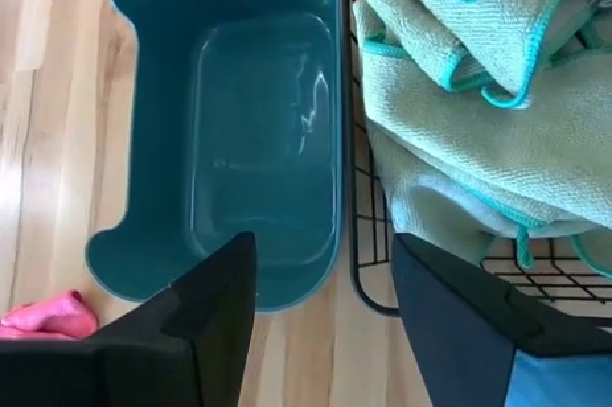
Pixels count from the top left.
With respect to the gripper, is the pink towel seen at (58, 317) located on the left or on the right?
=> left
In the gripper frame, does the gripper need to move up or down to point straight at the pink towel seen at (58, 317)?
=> down
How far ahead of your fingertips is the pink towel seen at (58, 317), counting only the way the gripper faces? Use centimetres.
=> about 25.0 cm
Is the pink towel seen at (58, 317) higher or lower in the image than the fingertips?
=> lower
